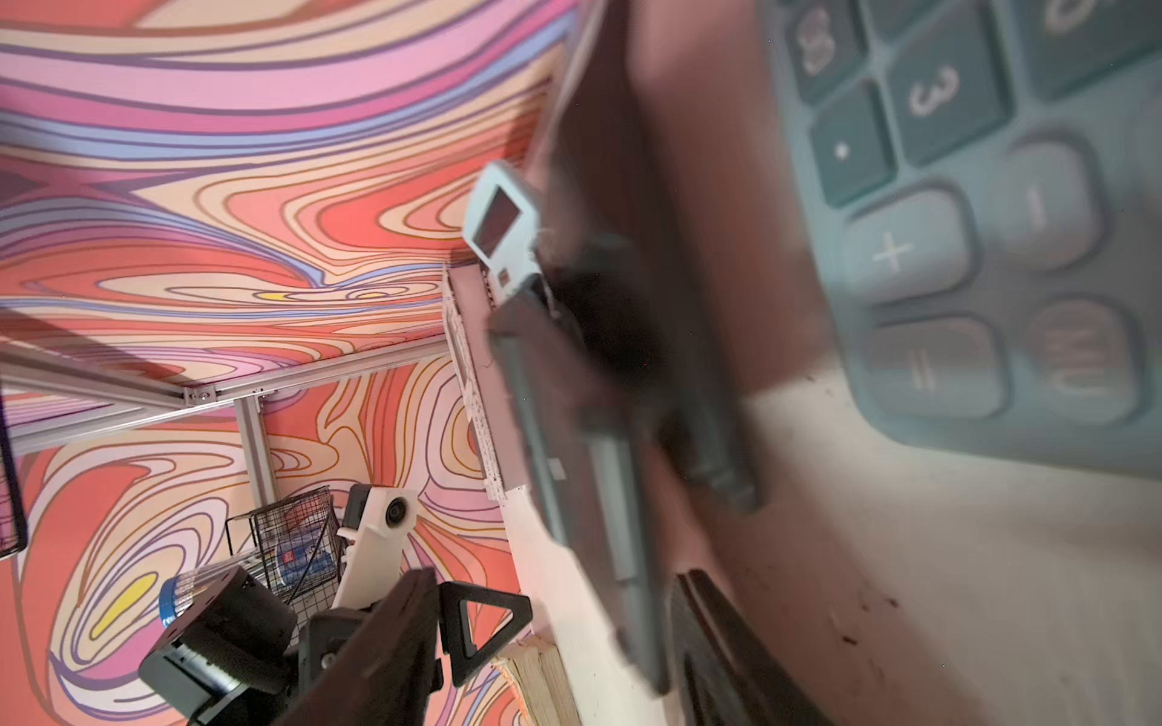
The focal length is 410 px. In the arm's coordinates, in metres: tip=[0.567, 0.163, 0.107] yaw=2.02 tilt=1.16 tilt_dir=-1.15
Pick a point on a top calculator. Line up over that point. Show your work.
Top calculator: pixel (970, 117)
Going straight down, the gripper lands at: (822, 488)
Offset right in the image ≈ 0.017 m
Offset up in the image ≈ 0.092 m
Image right, in the arm's axes = (cos(yaw), sin(yaw)) = (cos(2.02), sin(2.02)) = (-0.434, 0.901)
Image up, in the arm's axes = (-sin(yaw), cos(yaw)) = (-0.901, -0.434)
Move = offset right × image right + offset up × image up = 0.017 × (-0.434, 0.901) + 0.092 × (-0.901, -0.434) = (-0.090, -0.025) m
Target = tip + move = (0.567, 0.163) + (-0.090, -0.025) = (0.477, 0.138) m
Distance to move = √((-0.090)² + (-0.025)²) = 0.093 m
Lined up before moving (within 0.02 m)? 0.093 ≥ 0.02, so no
